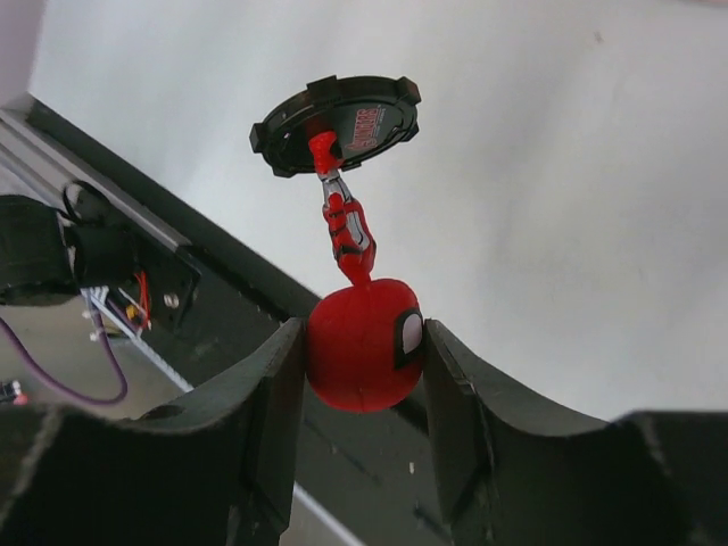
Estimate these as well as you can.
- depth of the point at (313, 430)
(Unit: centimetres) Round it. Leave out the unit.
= 38
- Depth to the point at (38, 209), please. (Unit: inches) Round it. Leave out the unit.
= 14
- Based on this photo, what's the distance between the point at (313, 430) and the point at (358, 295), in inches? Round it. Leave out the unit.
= 11
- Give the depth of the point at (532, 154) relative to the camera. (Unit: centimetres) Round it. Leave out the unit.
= 29
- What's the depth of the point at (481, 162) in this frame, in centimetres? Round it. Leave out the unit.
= 31
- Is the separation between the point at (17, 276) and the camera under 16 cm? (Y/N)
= N
